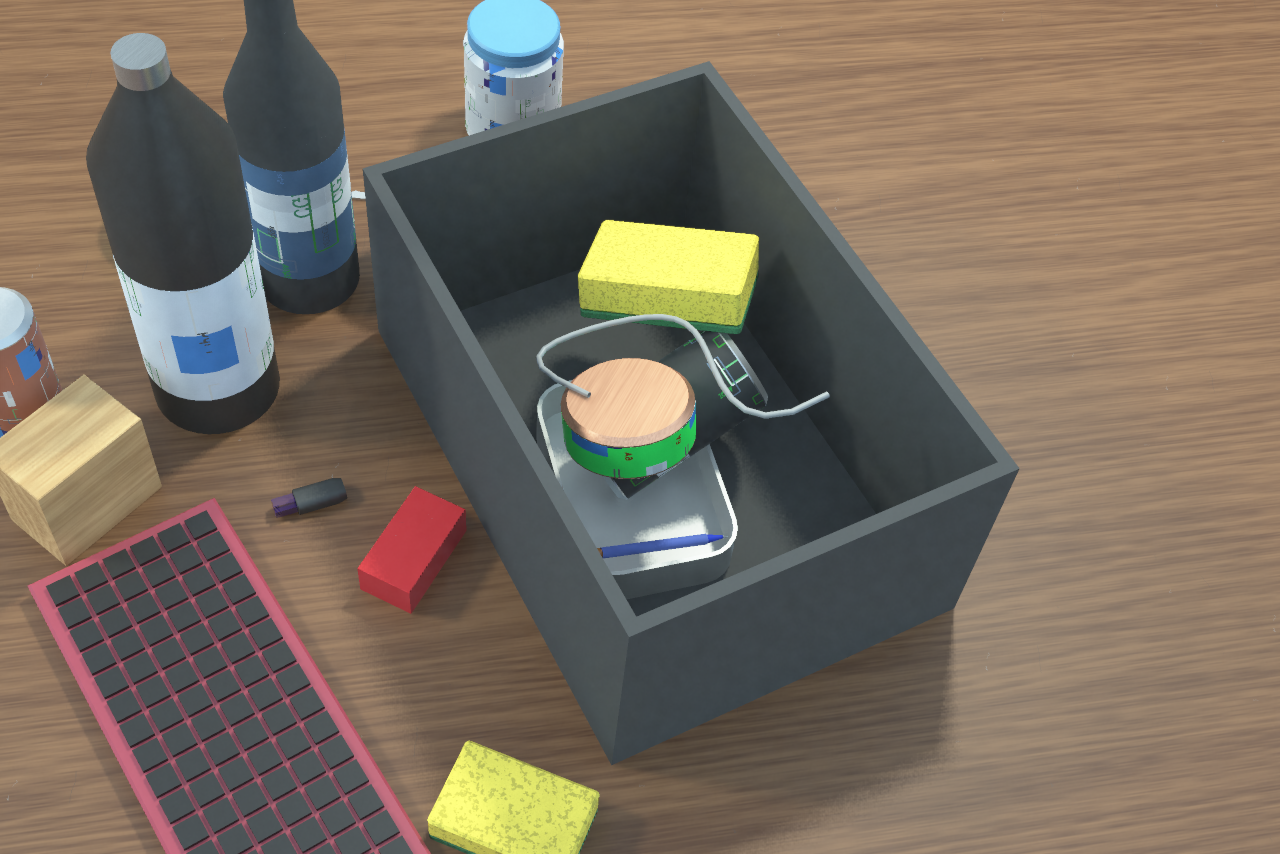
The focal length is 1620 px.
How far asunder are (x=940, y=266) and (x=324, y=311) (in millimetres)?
477

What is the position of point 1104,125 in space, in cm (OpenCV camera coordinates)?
(39.5, -25.6, 138.1)

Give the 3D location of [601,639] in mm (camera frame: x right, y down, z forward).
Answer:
(-22, 122, 929)

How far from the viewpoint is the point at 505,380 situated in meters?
1.177

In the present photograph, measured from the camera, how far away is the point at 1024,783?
40.41 inches

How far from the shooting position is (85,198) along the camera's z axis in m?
1.253

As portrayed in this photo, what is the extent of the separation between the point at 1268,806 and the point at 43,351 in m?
0.834

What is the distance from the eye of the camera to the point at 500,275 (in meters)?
1.202

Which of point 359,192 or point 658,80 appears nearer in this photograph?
point 658,80

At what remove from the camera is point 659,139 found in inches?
46.00

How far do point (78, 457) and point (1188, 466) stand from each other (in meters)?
0.768

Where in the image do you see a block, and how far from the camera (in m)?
[75,469], 1.017 m

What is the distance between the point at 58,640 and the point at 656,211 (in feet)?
1.725

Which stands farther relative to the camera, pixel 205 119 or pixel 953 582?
pixel 953 582

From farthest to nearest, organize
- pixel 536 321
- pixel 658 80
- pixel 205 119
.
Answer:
pixel 536 321
pixel 658 80
pixel 205 119

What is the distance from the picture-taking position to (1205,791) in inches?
40.63

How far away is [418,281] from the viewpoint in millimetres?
1029

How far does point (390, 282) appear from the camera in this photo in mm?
1104
